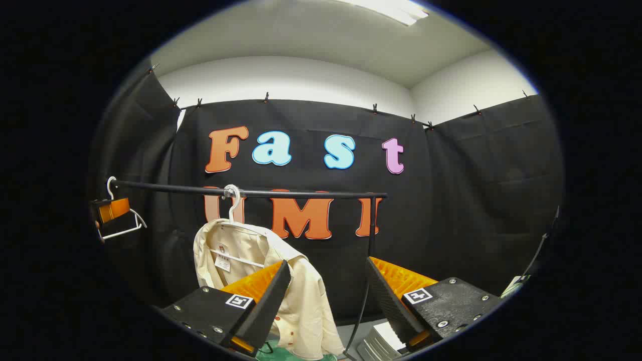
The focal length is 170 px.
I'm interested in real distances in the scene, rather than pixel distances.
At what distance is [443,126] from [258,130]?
5.278ft

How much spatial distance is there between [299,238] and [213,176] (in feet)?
2.319

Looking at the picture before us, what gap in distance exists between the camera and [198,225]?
827mm

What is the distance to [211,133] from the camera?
876mm

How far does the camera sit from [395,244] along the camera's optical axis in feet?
3.311

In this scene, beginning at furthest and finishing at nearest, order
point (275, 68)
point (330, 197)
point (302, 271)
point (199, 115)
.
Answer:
point (275, 68)
point (199, 115)
point (330, 197)
point (302, 271)

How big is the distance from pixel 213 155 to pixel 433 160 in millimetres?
1761

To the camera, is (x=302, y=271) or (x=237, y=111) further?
(x=237, y=111)

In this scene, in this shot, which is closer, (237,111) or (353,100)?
(237,111)

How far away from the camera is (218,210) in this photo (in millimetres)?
845

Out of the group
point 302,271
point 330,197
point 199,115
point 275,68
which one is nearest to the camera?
point 302,271

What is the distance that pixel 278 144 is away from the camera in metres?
0.952

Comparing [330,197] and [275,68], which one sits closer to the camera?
[330,197]

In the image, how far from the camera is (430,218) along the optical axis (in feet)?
3.624

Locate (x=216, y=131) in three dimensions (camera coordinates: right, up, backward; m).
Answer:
(-0.753, 0.429, -0.885)

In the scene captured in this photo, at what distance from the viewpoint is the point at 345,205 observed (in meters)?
0.977

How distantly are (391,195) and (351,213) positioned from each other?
334mm

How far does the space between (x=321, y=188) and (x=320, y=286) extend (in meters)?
0.714

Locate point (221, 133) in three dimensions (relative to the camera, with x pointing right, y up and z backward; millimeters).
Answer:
(-702, 400, -890)

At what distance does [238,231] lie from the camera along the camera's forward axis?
1.114 ft

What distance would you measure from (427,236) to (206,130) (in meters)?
2.012

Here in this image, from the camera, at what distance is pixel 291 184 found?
92.9 cm

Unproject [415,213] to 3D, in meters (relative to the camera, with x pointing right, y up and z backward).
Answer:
(0.726, -0.261, -1.068)
